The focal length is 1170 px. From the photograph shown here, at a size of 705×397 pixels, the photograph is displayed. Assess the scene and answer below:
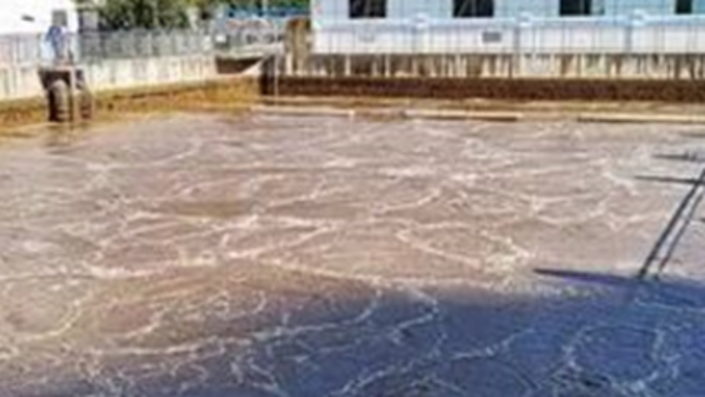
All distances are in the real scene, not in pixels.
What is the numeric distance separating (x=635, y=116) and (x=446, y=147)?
18.5 feet

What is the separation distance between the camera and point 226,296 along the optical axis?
8820 millimetres

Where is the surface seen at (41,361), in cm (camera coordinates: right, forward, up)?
(-195, 723, -102)

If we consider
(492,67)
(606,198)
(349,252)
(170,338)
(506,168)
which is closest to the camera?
(170,338)

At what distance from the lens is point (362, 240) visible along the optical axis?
35.8ft

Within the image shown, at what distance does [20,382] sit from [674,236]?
650 cm

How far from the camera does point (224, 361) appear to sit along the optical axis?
7240mm

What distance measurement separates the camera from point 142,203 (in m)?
13.0

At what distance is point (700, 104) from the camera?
78.6 ft

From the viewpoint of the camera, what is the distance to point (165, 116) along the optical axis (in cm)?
2320

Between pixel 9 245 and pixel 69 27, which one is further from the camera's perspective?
pixel 69 27

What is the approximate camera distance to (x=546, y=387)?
6.78 meters

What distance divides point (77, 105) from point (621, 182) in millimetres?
11083

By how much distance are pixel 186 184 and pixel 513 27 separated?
45.7 ft

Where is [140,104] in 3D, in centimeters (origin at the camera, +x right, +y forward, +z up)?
(-434, 2388, 194)

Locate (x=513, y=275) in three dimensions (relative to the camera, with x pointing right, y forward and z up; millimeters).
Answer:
(1290, 9447, -619)

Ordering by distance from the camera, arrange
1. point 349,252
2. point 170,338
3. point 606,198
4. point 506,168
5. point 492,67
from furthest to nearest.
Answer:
1. point 492,67
2. point 506,168
3. point 606,198
4. point 349,252
5. point 170,338

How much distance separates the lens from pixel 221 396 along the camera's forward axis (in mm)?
6605

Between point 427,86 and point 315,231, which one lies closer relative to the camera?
point 315,231

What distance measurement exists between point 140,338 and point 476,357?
87.4 inches

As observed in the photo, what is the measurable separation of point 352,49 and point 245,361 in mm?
20815

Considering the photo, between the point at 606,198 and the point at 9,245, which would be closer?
the point at 9,245

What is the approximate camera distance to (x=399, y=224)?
11698mm
